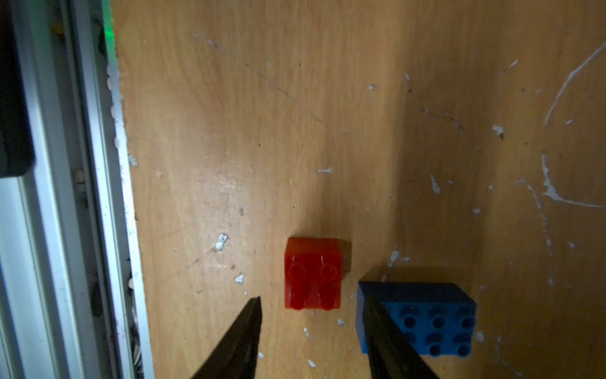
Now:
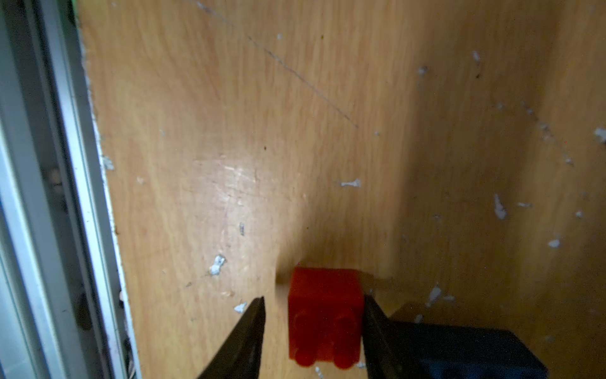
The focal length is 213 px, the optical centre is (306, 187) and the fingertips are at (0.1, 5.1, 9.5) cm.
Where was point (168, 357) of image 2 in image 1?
[176, 329]
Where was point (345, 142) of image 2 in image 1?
[319, 139]
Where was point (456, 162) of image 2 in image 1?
[401, 152]
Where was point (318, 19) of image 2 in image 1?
[296, 52]
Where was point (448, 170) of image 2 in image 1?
[396, 158]
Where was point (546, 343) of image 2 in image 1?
[482, 291]
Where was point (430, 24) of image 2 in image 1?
[374, 56]
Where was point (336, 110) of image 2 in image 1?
[312, 115]
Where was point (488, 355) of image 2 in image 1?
[435, 297]
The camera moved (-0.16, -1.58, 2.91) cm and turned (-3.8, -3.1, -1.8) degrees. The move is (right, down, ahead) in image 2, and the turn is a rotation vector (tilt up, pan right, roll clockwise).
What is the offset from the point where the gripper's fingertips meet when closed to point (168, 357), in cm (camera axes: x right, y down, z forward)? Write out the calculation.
Same point in image 1: (176, 329)
Lens distortion: small
Without the rotation = (176, 329) rotated by (3.8, 3.1, 1.8) degrees = (192, 302)
Shift in y = 302 - 357 = -55 px
Pixels from centre = 302 - 187 = 115 px
Depth = (focal length * move down - pixels from centre * move ahead) / shift = (213 * (-1.58) - 115 * 2.91) / (-55) = (-336.54 - 334.65) / (-55) = -671.19 / (-55) = 12.2 cm
Right of the camera ≈ -8.0 cm
Down from the camera ≈ 9.1 cm
Offset = (right, down, depth) - fingertips = (-8.0, 9.1, 12.2) - (0.1, 5.1, 9.5) = (-8.1, 4.0, 2.7) cm
Would the fingertips close on that exact spot? no
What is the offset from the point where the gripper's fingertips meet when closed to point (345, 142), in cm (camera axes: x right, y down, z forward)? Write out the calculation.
Same point in image 1: (319, 139)
Lens distortion: small
Without the rotation = (319, 139) rotated by (3.8, 3.1, 1.8) degrees = (333, 124)
Shift in y = 124 - 142 = -18 px
Pixels from centre = 124 - 187 = -63 px
Depth = (focal length * move down - pixels from centre * move ahead) / shift = (213 * (-1.58) - (-63) * 2.91) / (-18) = (-336.54 - (-183.33)) / (-18) = -153.21 / (-18) = 8.5 cm
Right of the camera = (x - centre x) * depth / focal length = (345 - 306) * 8.5 / 213 = 1.6 cm
Down from the camera = (y - centre y) * depth / focal length = (142 - 187) * 8.5 / 213 = -1.8 cm
Offset = (right, down, depth) - fingertips = (1.6, -1.8, 8.5) - (0.1, 5.1, 9.5) = (1.5, -6.9, -1.0) cm
Would the fingertips close on that exact spot? no
